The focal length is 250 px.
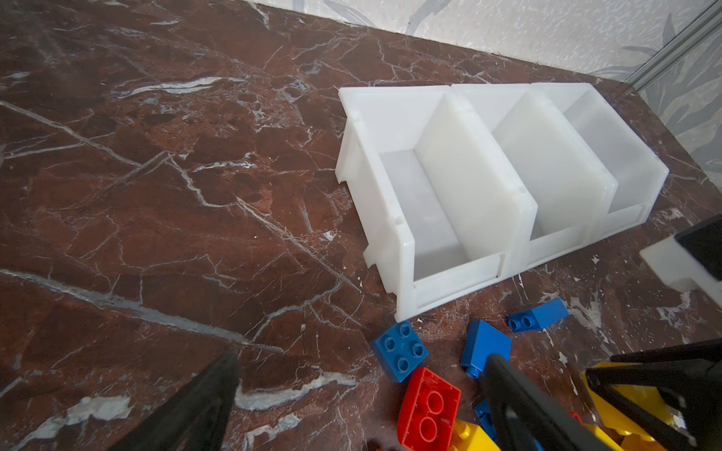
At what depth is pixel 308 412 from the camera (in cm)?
18.0

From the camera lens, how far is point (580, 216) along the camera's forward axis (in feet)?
0.894

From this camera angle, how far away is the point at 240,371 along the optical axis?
0.594ft

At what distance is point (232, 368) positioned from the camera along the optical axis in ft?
0.310

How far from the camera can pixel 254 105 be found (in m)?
0.292

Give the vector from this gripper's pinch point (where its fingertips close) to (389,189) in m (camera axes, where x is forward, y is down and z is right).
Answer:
(0.089, -0.074, 0.022)

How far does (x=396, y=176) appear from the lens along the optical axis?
29.3cm

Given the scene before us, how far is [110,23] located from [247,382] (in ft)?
1.320

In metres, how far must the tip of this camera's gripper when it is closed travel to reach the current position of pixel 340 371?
0.117

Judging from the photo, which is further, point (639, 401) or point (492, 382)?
point (639, 401)

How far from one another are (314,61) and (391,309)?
32.3 cm

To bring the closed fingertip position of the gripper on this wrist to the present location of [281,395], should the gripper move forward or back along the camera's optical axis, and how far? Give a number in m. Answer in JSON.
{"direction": "forward", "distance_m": 0.087}

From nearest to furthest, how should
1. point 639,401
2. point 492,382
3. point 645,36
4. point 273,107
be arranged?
point 492,382 < point 639,401 < point 273,107 < point 645,36

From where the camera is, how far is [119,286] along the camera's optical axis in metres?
0.186

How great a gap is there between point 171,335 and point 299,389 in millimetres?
98

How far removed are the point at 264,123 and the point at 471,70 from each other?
37.2cm

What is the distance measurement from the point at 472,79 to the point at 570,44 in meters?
0.311

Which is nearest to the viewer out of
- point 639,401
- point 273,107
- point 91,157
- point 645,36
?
point 639,401

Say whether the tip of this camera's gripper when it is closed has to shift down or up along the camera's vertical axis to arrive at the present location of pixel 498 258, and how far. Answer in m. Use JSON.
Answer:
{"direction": "up", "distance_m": 0.023}

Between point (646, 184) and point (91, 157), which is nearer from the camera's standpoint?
point (91, 157)

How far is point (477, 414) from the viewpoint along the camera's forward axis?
205mm

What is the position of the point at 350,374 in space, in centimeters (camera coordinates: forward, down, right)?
(19.7, 10.9, -0.7)

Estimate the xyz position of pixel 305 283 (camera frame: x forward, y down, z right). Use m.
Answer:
(0.219, 0.048, -0.047)

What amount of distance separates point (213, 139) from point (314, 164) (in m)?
0.104

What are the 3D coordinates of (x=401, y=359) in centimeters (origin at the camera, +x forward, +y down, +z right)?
(18.8, 9.4, 3.1)

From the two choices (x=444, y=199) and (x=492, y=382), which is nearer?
(x=492, y=382)

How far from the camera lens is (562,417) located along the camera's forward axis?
0.064 metres
